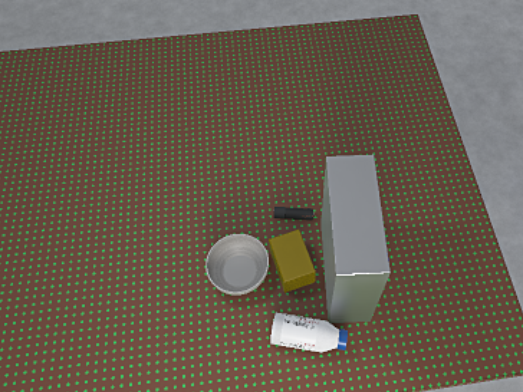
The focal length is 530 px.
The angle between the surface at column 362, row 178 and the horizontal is 0°.
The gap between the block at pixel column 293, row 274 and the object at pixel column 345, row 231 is 17 mm.
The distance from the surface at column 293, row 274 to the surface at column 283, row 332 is 89 mm.
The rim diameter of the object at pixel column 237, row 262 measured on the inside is 98 mm.
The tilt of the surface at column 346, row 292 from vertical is 0°.
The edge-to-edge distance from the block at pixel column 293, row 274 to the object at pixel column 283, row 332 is 41 mm.
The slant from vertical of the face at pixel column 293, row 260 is 90°.
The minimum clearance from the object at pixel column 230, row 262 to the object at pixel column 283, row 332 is 51 mm.
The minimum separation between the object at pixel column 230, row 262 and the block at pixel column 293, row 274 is 9 mm.
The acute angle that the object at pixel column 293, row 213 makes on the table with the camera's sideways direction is 6°.
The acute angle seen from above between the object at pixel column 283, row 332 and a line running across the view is 12°.
